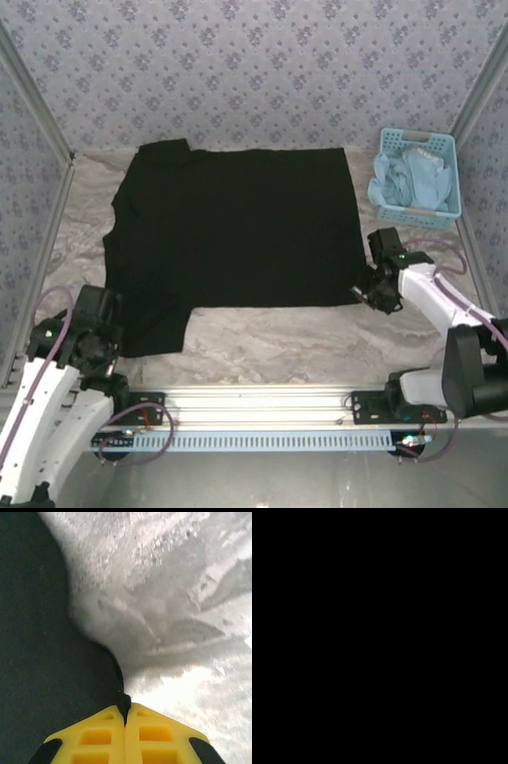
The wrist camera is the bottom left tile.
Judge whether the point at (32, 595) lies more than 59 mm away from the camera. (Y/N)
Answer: Y
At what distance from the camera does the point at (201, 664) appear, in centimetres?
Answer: 10.3 cm
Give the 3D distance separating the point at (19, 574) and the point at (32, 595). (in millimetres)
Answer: 12 mm
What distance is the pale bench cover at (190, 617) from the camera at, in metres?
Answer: 0.096 m
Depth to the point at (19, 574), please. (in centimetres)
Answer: 10.6 cm
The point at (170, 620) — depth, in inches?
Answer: 3.9 in
